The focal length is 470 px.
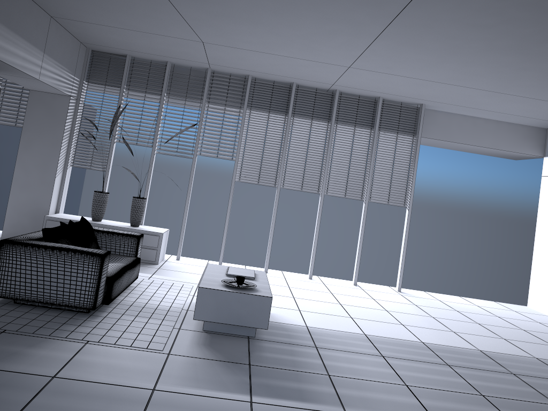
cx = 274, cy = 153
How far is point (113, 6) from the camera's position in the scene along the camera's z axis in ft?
17.3

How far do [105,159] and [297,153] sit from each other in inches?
120

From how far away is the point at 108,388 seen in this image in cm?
281

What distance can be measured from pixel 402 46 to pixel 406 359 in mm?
3144

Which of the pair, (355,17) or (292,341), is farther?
(355,17)

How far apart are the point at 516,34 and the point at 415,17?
3.14 ft

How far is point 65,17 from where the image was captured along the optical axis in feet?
19.6

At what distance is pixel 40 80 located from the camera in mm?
6013

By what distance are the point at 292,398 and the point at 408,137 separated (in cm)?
550

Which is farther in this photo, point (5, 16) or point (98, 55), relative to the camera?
point (98, 55)

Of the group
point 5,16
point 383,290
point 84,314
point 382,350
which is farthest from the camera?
point 383,290

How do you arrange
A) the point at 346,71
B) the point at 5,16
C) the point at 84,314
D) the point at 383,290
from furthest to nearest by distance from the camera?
the point at 383,290 → the point at 346,71 → the point at 5,16 → the point at 84,314

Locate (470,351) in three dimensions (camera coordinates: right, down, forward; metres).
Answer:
(1.99, 2.01, 4.77)

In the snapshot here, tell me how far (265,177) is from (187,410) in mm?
5019

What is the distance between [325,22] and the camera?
15.7 feet

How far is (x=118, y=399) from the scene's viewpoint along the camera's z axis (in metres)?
2.70

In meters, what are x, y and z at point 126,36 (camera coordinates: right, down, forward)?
(-2.01, -1.59, 6.43)

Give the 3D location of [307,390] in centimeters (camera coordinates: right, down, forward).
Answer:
(23, 162, 322)

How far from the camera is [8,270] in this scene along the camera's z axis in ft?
13.0

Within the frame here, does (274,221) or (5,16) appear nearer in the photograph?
(5,16)

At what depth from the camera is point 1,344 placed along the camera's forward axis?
10.5ft

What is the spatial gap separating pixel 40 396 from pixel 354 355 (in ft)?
8.29

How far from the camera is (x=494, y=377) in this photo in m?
4.08
